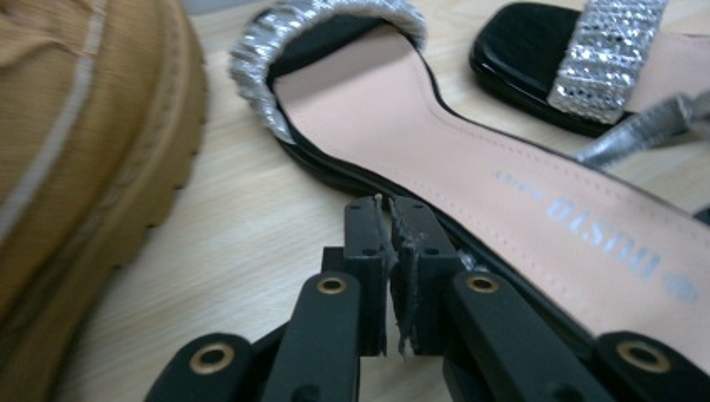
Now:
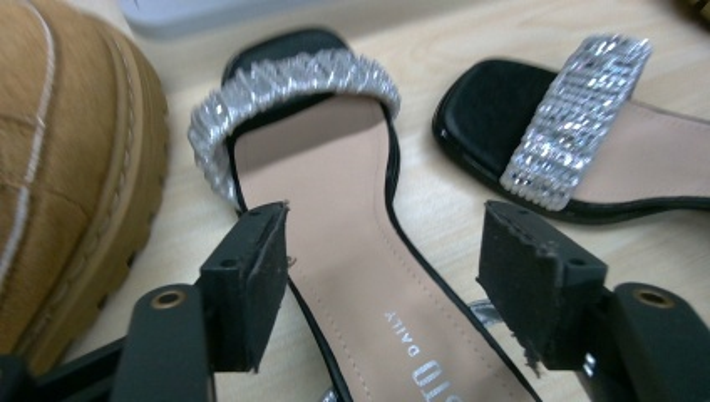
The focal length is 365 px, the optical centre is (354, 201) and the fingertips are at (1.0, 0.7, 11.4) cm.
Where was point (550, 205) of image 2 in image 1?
[606, 115]
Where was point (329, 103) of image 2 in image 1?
[357, 42]
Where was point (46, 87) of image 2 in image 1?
out of view
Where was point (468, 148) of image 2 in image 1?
[510, 73]
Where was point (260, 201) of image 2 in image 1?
[316, 128]
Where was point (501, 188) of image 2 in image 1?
[549, 110]
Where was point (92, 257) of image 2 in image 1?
[144, 166]
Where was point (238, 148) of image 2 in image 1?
[278, 87]
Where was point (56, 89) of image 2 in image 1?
out of view
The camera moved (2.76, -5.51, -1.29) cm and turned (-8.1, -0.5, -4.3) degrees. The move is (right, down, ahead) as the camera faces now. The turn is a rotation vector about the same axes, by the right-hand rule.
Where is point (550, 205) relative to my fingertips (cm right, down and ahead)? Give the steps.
Match in image 1: (606, 115)
Lens distortion: small
With the camera's turn undone = (606, 115) rotated by (8.1, 0.5, 4.3) degrees = (629, 78)
Parallax in y = 78 - 205 = -127 px
Pixels from centre = 78 - 201 = -123 px
Depth = (focal length × move down - pixels from centre × move ahead) / parallax = (365 × (-5.51) - (-123) × (-1.29)) / (-127) = (-2011.15 - 158.67) / (-127) = -2169.82 / (-127) = 17.1 cm
Right of the camera = (x - centre x) × depth / focal length = (550 - 354) × 17.1 / 365 = 9.2 cm
Down from the camera = (y - centre y) × depth / focal length = (205 - 201) × 17.1 / 365 = 0.2 cm
From the fingertips = (right, down, depth) - fingertips = (9.2, 0.2, 17.1) - (1.0, 0.7, 11.4) = (8.2, -0.5, 5.7) cm
Would closing now pinch that exact spot? no
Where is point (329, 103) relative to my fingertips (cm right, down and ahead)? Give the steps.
Match in image 1: (357, 42)
Lens distortion: small
With the camera's turn undone = (357, 42) rotated by (8.1, 0.5, 4.3) degrees = (375, -23)
Parallax in y = -23 - 103 = -126 px
Pixels from centre = -23 - 201 = -224 px
Depth = (focal length × move down - pixels from centre × move ahead) / parallax = (365 × (-5.51) - (-224) × (-1.29)) / (-126) = (-2011.15 - 288.96) / (-126) = -2300.11 / (-126) = 18.3 cm
Right of the camera = (x - centre x) × depth / focal length = (329 - 354) × 18.3 / 365 = -1.3 cm
Down from the camera = (y - centre y) × depth / focal length = (103 - 201) × 18.3 / 365 = -4.9 cm
From the fingertips = (right, down, depth) - fingertips = (-1.3, -4.9, 18.3) - (1.0, 0.7, 11.4) = (-2.3, -5.6, 6.9) cm
Would closing now pinch that exact spot? no
